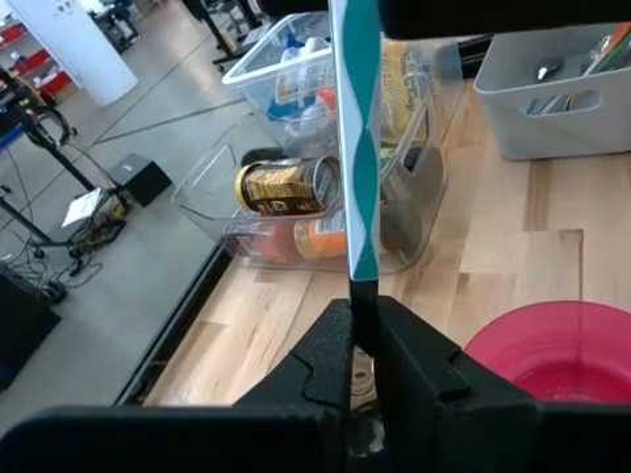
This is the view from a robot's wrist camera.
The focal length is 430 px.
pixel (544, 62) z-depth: 19.0 inches.
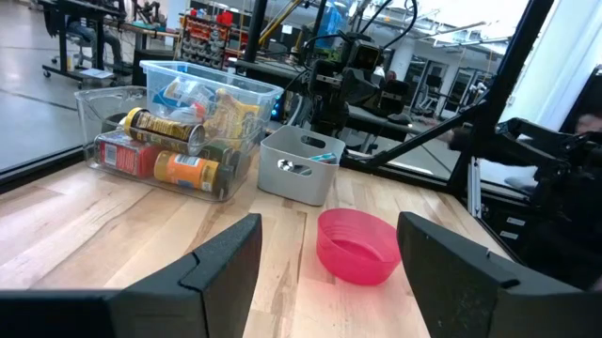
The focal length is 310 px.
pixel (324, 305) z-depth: 12.6 inches.
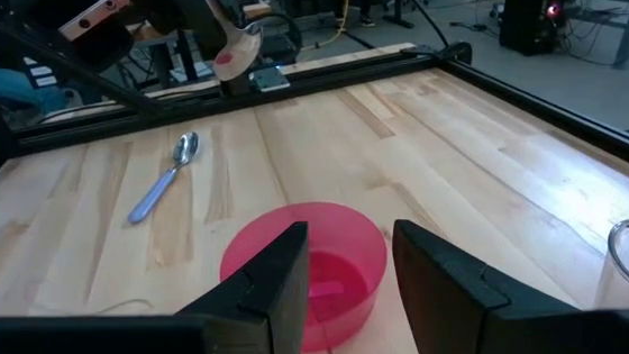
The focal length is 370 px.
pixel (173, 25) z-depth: 9.4 inches.
